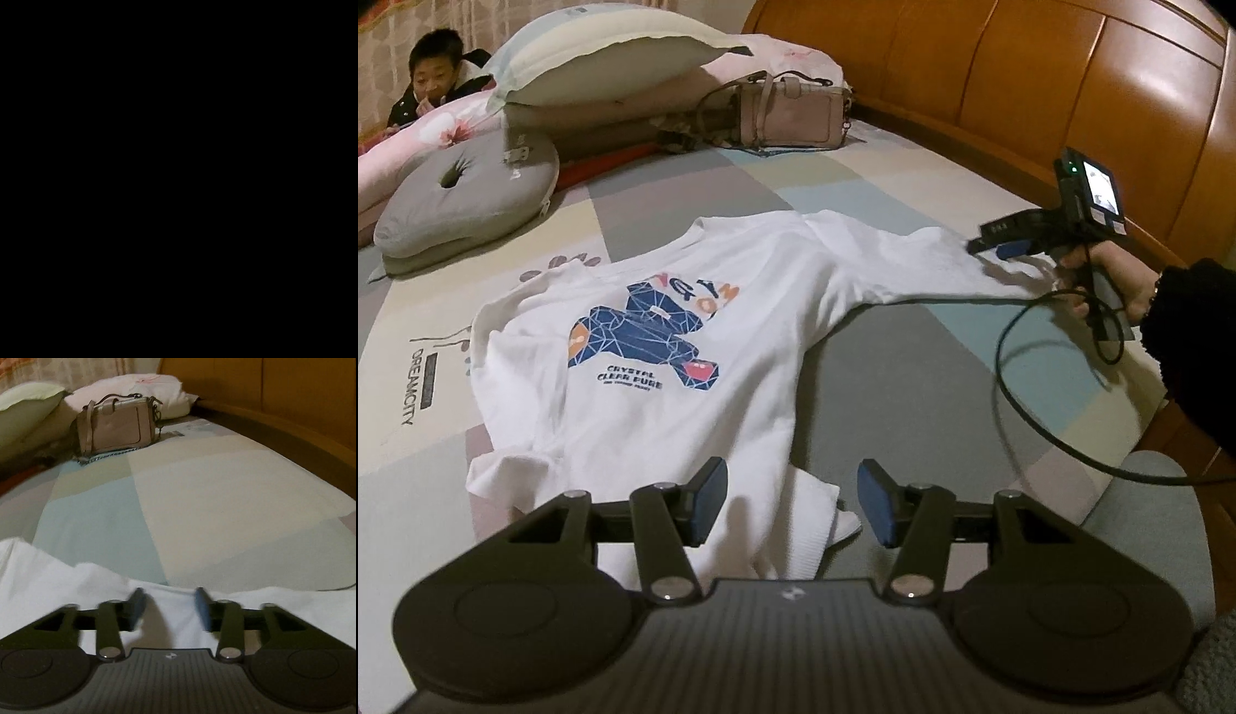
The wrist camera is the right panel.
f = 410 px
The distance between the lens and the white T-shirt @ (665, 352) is 25 cm.
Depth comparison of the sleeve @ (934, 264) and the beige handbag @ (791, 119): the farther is the beige handbag.
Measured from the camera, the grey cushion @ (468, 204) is 38 cm away.
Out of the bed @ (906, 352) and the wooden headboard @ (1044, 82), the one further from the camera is the wooden headboard.
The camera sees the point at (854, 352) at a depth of 33 cm.
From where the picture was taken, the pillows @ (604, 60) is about 44 cm away.
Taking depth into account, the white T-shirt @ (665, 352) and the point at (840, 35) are 120 cm apart.
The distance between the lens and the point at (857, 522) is 22 cm.
